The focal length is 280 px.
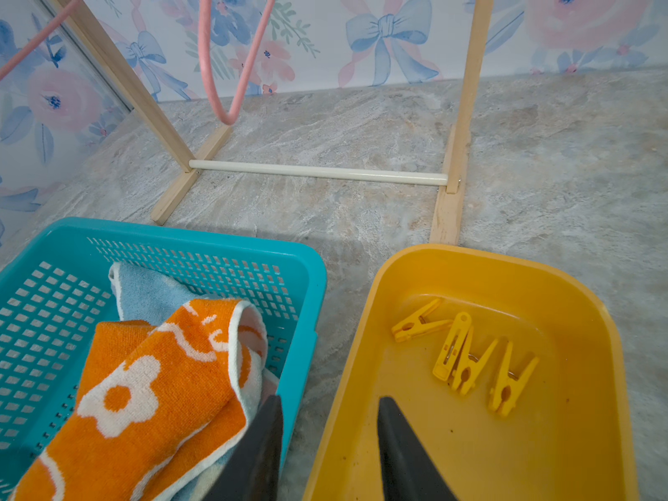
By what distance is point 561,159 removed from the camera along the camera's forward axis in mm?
343

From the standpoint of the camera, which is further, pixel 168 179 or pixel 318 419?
pixel 168 179

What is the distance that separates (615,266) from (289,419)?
319 mm

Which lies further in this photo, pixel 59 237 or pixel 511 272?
pixel 59 237

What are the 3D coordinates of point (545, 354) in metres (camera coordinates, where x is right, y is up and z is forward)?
(0.181, -0.083, 0.238)

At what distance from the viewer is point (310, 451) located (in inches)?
9.49

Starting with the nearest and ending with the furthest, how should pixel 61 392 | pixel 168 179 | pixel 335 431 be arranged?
pixel 335 431
pixel 61 392
pixel 168 179

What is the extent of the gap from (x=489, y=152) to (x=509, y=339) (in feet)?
0.79

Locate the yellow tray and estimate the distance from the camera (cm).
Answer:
[561, 455], 19.9 cm

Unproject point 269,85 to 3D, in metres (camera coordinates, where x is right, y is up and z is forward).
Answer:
(-0.141, 0.337, 0.615)

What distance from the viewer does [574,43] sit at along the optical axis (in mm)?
419

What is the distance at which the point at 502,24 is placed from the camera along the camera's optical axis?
425mm

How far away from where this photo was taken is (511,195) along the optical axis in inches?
13.02

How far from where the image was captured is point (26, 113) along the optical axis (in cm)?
59.7

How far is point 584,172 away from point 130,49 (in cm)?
89.0

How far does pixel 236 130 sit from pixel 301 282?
1.394 ft

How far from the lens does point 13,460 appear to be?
11.27 inches

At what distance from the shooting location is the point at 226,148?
1.727 feet
